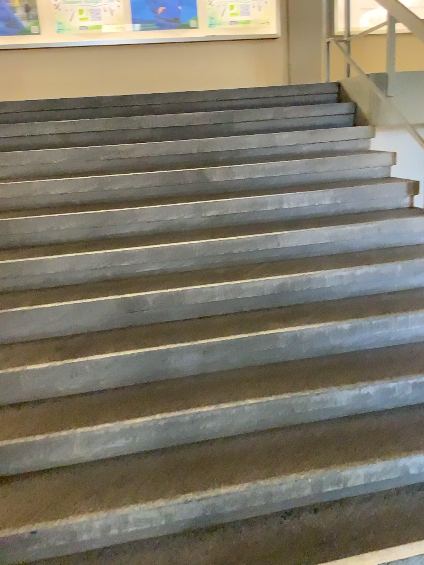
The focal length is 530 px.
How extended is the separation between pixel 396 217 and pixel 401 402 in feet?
4.15

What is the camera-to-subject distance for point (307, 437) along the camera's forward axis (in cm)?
210

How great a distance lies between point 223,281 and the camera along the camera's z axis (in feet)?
8.70

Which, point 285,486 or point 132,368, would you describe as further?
point 132,368

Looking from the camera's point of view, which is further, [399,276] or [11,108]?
[11,108]

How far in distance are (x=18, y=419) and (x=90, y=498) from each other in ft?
1.57

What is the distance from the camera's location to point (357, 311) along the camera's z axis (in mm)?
2535

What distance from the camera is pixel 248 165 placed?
3395mm

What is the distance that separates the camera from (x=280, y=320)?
247cm

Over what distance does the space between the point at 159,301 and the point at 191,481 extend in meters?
0.91

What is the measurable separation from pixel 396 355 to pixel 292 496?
2.85 ft

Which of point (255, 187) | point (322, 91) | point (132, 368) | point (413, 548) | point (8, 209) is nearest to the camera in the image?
point (413, 548)

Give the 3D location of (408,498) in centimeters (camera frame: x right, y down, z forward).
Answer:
(74, 81, 198)

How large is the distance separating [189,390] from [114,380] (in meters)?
0.32

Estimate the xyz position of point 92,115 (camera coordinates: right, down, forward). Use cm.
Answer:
(-84, -118, 371)

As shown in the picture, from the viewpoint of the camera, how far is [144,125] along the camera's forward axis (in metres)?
3.64

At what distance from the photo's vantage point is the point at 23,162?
3.23m

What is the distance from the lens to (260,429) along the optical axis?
215cm

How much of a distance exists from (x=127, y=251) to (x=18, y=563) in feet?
4.88

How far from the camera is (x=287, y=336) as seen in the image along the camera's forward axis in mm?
2397

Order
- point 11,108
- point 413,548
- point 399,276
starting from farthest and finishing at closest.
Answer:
point 11,108
point 399,276
point 413,548

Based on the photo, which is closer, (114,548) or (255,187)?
(114,548)

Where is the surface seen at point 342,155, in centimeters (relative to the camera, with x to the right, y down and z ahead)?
(86, -84, 347)
